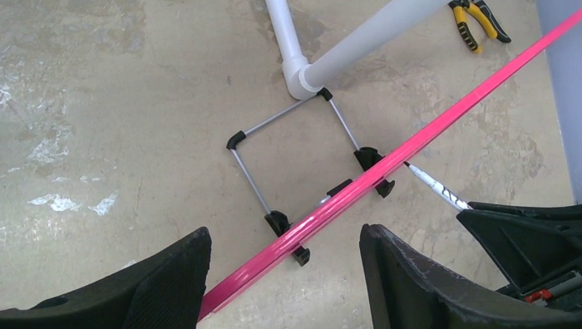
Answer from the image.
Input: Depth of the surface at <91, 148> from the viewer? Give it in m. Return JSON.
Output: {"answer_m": 0.371}
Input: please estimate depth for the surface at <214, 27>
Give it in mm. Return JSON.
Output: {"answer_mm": 431}
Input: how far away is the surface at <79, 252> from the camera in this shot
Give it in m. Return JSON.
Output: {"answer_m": 0.357}
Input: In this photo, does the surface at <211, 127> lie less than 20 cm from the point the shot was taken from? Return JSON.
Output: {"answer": false}
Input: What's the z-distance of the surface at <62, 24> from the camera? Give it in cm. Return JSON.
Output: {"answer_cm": 37.4}
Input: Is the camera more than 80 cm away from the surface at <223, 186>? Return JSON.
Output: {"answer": false}
